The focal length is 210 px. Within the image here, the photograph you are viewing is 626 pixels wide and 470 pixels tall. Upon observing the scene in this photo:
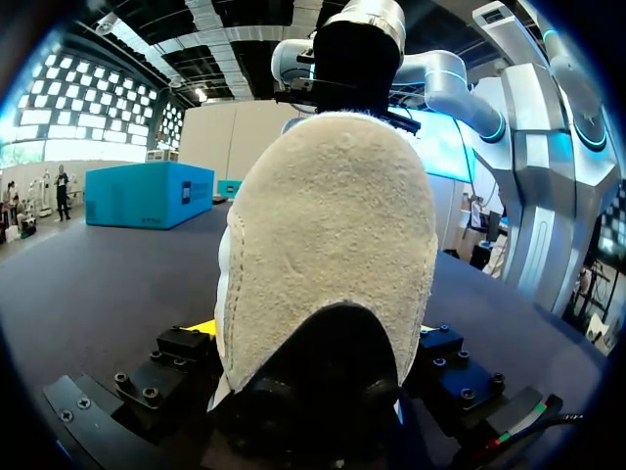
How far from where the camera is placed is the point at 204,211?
1.982 feet

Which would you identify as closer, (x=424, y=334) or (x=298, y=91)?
(x=424, y=334)

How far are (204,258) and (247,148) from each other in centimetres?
226.5

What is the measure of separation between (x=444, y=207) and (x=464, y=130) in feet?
3.568

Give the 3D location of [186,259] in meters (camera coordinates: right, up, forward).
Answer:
(-0.164, -0.027, 0.237)

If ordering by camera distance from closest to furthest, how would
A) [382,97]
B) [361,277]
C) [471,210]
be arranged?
[361,277], [382,97], [471,210]

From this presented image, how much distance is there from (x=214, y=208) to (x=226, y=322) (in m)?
0.736

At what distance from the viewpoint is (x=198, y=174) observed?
49.5cm

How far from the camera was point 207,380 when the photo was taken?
6.4 cm

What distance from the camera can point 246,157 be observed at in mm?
2181

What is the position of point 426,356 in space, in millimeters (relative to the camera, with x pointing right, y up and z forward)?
(49, -49, 67)

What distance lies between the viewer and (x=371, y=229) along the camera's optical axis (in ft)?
0.200

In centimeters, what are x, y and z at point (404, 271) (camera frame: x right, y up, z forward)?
(3.1, -1.0, 6.3)

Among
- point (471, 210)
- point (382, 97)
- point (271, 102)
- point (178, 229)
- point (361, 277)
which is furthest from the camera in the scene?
point (471, 210)

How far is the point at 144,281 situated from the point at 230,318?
182 mm

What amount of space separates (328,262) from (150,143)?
6098 mm

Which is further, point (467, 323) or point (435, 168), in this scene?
point (435, 168)

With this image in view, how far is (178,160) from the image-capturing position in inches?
86.84

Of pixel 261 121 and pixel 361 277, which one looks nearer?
pixel 361 277

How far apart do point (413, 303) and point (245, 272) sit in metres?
0.057

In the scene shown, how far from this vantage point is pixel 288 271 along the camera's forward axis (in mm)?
61

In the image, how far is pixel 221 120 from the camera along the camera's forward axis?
207.6cm

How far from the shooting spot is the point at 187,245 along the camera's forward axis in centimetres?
28.9
